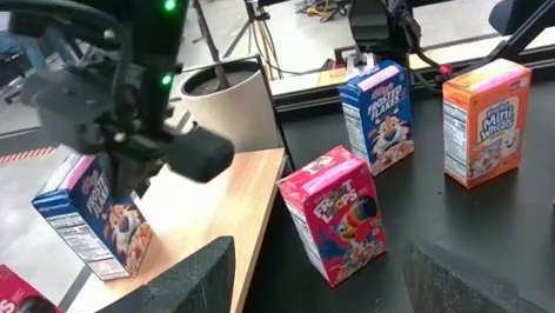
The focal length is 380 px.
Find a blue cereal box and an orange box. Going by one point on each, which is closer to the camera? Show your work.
Blue cereal box: pixel (374, 92), depth: about 43.6 cm
Orange box: pixel (487, 93), depth: about 36.7 cm
Comparison: 36.7 < 43.6
Answer: orange box
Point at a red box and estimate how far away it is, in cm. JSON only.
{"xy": [327, 190], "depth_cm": 32.5}
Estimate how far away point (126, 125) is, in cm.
28.3
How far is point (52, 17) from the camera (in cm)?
23.4
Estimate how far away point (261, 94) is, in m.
0.520
